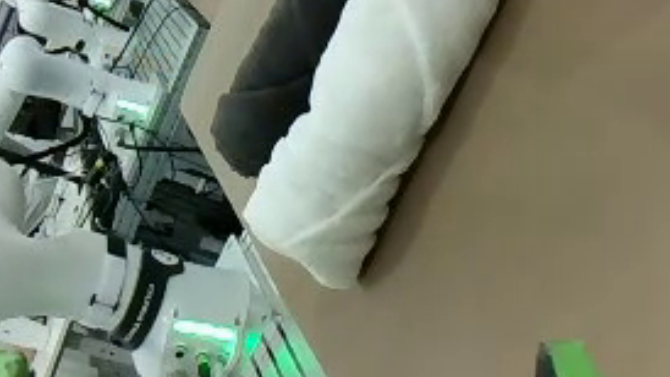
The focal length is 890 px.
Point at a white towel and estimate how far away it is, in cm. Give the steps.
Location: (412, 25)
Endpoints: (315, 79), (424, 133)
Apparent size = √((424 − 315)² + (133 − 79)²) = 122 px
Real size ≈ 7.3 cm
Depth = focal length × real size / apparent size = 890 × 7.3 / 122 = 53.3 cm
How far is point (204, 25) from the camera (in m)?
2.180
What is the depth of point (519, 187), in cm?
44.7
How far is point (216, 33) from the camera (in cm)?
117.9
